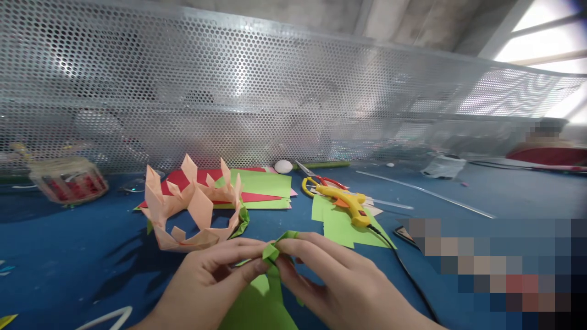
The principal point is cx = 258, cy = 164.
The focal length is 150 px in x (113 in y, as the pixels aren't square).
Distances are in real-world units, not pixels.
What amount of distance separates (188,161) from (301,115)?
461 mm

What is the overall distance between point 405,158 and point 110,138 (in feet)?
4.145

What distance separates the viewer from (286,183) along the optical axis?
16.33 inches

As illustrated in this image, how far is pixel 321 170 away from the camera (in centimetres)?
53.5

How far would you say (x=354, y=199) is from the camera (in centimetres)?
31.1

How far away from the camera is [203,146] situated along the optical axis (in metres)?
0.558

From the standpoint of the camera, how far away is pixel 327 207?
316 millimetres

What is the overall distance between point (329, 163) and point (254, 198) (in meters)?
0.378

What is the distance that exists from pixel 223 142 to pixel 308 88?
387mm

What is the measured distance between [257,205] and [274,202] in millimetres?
40

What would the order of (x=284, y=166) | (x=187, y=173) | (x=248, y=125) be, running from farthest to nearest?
(x=248, y=125), (x=284, y=166), (x=187, y=173)

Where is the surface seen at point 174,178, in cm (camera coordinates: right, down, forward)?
(-25.1, 5.5, 43.5)

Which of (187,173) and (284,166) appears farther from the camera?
(284,166)

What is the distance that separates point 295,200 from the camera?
0.341 meters

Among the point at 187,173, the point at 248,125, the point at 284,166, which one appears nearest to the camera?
the point at 187,173

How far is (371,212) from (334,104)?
484mm

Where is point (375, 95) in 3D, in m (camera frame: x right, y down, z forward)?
(0.414, -0.324, 0.514)

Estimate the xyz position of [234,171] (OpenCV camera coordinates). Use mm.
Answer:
(-80, 30, 498)

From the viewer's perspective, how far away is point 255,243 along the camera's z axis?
0.532 ft

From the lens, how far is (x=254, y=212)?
0.297 meters

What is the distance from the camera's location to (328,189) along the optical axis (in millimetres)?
341
